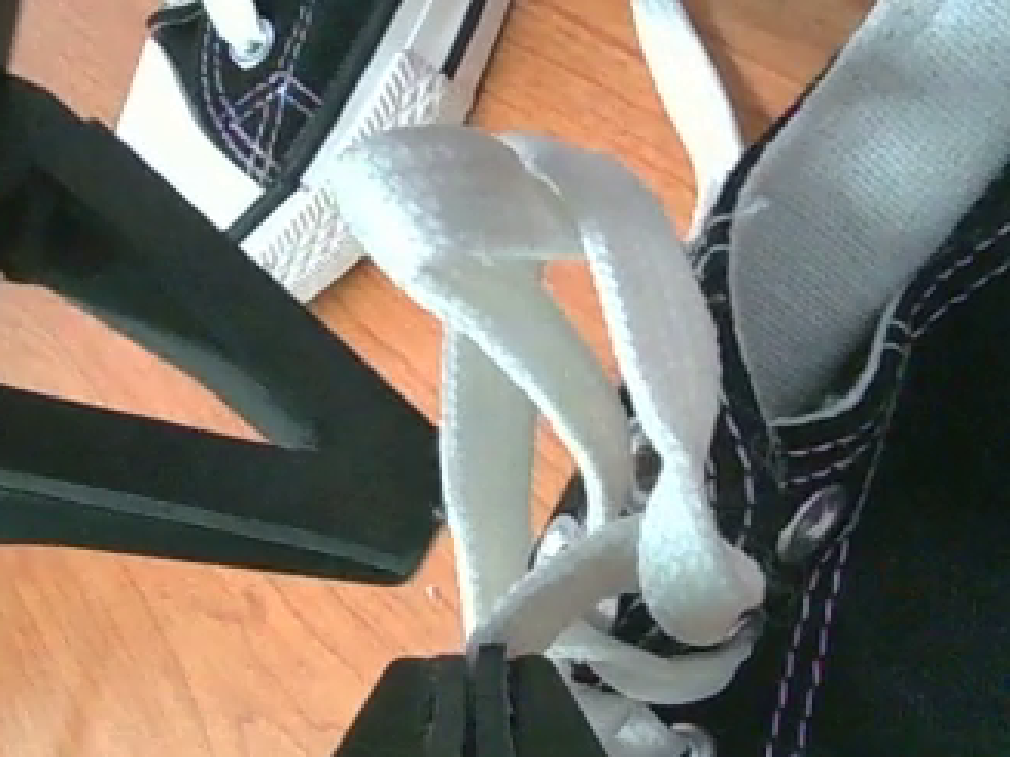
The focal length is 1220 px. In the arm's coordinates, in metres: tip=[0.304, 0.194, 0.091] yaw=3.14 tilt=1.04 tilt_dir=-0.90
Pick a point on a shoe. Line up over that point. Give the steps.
Shoe: pixel (993, 551)
Spot straight below the gripper: (743, 706)
Error right in the picture ~ 0.019 m
Error up in the picture ~ 0.015 m
Picture right, in the arm's axes = (cos(yaw), sin(yaw)) = (cos(3.14), sin(3.14)) = (-1.000, 0.002)
Picture up, in the arm's axes = (-sin(yaw), cos(yaw)) = (-0.002, -1.000)
Move = error right * picture right + error up * picture up = 0.019 * (-1.000, 0.002) + 0.015 * (-0.002, -1.000) = (-0.019, -0.015) m
New position = tip + move = (0.304, 0.194) + (-0.019, -0.015) = (0.285, 0.179) m
Distance to move = sqrt((-0.019)**2 + (-0.015)**2) = 0.024 m
Lined up before the move (within 0.02 m)? 0.024 >= 0.02, so no
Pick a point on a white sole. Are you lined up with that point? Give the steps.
White sole: pixel (409, 88)
Spot straight below the gripper: (743, 706)
Error right in the picture ~ -0.083 m
Error up in the picture ~ 0.105 m
Picture right, in the arm's axes = (cos(yaw), sin(yaw)) = (cos(3.14), sin(3.14)) = (-1.000, 0.002)
Picture up, in the arm's axes = (-sin(yaw), cos(yaw)) = (-0.002, -1.000)
Move = error right * picture right + error up * picture up = -0.083 * (-1.000, 0.002) + 0.105 * (-0.002, -1.000) = (0.083, -0.105) m
New position = tip + move = (0.304, 0.194) + (0.083, -0.105) = (0.387, 0.089) m
Distance to move = sqrt(0.083**2 + (-0.105)**2) = 0.134 m
Lined up (within 0.02 m)? 0.134 >= 0.02, so no
